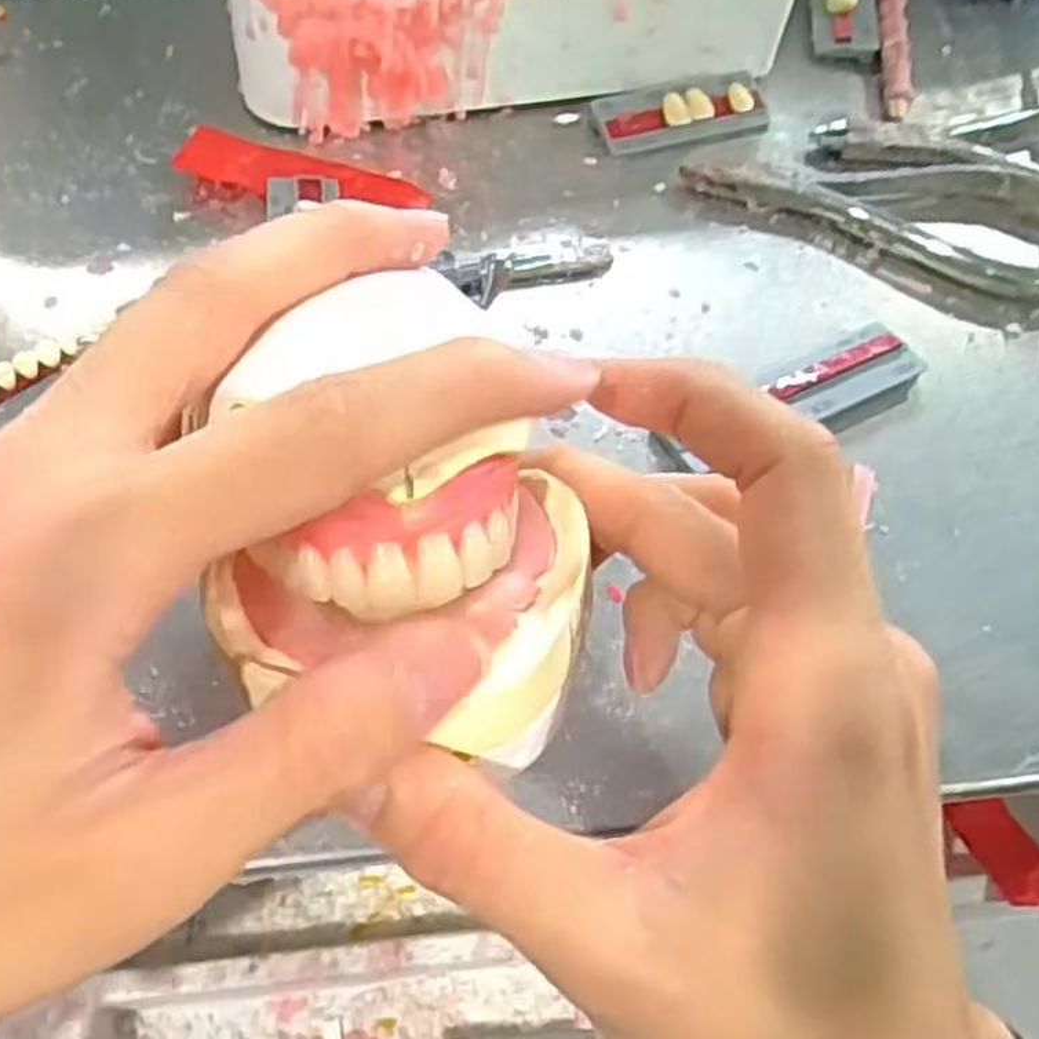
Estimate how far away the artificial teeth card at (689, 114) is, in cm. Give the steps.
Edges: (591, 129), (763, 99)
True size ≈ 6.1 cm
Size in pixels = sqrt((763 - 591)^2 + (129 - 99)^2) = 175 px
Focal length ≈ 990 px
Distance = focal length * true size / size in pixels = 990 * 6.1 / 175 = 34.5 cm
